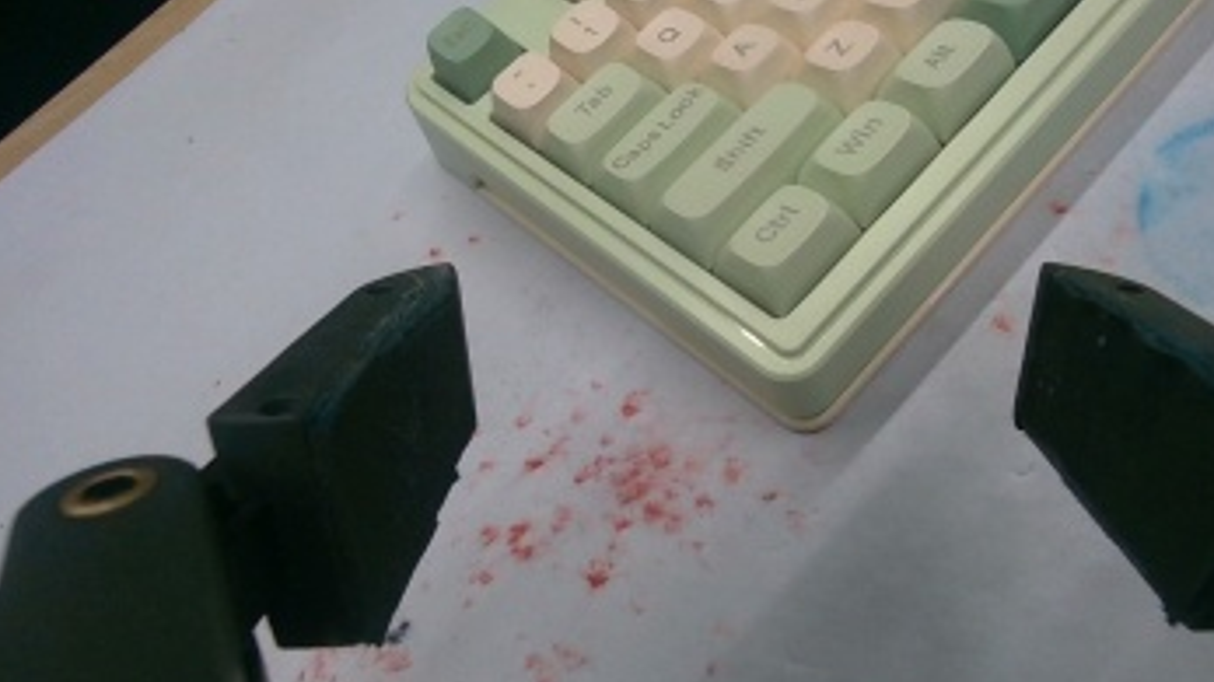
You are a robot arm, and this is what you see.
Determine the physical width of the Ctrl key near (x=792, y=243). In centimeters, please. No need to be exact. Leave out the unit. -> 2
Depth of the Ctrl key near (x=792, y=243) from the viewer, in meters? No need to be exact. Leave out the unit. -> 0.13
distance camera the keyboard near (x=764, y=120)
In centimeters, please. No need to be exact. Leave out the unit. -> 15
